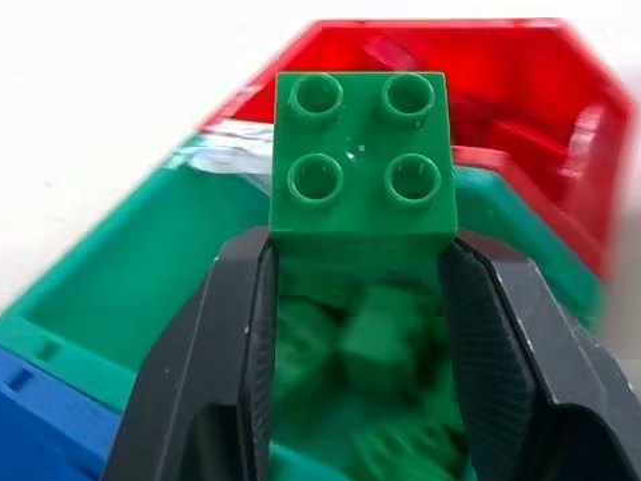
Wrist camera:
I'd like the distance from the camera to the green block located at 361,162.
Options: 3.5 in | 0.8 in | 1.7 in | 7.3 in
3.5 in
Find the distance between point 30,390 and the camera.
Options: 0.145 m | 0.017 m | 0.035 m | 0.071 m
0.145 m
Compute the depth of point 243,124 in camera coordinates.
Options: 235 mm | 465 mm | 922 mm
235 mm
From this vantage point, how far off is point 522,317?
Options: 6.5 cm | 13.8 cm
6.5 cm
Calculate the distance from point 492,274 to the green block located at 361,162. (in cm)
3.0 cm
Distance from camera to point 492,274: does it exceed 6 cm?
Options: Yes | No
Yes
